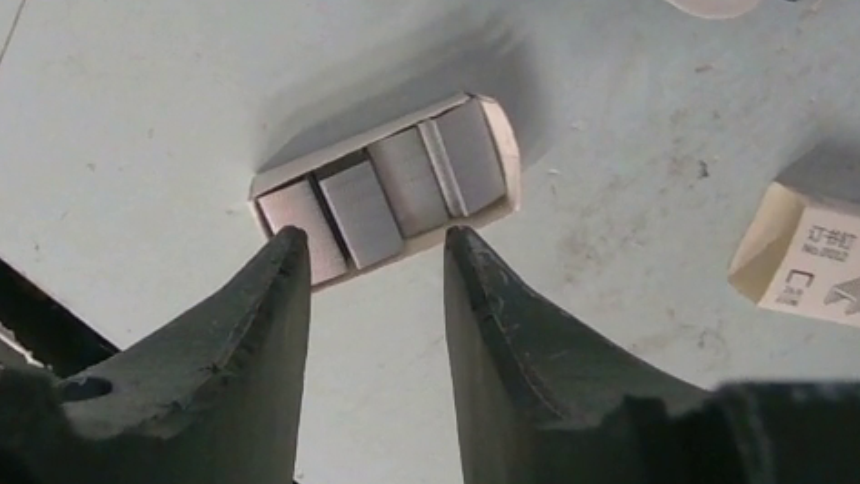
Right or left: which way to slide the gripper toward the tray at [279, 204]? Left
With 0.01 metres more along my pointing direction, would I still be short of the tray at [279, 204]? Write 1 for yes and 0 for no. 1
